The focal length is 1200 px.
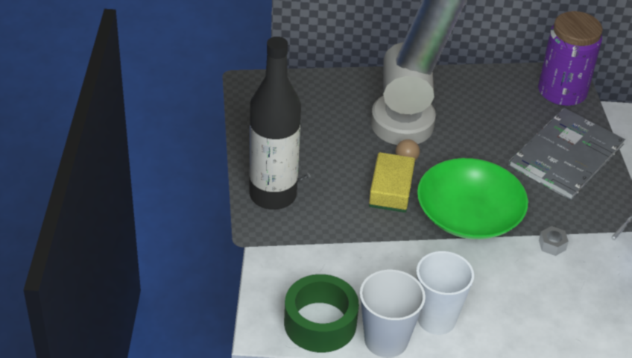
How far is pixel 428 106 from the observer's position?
195.0 centimetres

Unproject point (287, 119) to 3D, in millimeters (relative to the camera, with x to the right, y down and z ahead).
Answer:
(-42, -87, 1760)

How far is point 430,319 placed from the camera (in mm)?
1701

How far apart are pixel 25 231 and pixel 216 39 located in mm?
801

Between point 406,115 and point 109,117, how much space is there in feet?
1.650

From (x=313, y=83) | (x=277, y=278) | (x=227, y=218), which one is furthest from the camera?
(x=227, y=218)

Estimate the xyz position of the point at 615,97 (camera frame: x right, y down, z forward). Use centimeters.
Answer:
(63.4, -17.3, 254.8)

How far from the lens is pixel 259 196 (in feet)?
6.151

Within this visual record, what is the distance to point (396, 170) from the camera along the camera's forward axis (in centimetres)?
191.1

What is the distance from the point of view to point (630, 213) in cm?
191.7

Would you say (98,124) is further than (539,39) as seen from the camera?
No

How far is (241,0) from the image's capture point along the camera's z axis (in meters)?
3.299

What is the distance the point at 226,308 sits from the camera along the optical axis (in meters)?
2.527

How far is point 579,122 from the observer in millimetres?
2049

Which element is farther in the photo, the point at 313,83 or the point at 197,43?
the point at 197,43

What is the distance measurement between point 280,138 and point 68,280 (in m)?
0.379

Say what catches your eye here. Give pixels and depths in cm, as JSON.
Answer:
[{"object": "book", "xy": [566, 153], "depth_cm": 199.3}, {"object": "cup", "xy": [392, 303], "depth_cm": 170.8}]

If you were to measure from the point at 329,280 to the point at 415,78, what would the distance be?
0.382 meters
